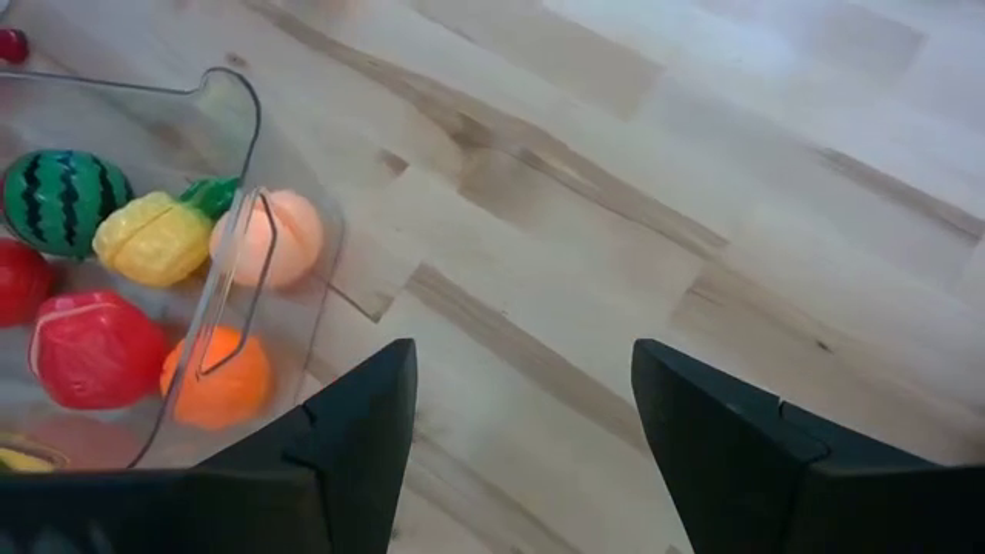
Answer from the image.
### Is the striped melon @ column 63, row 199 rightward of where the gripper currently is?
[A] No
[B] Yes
[A] No

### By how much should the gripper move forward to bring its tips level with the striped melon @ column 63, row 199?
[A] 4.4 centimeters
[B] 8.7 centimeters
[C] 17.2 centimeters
[C] 17.2 centimeters

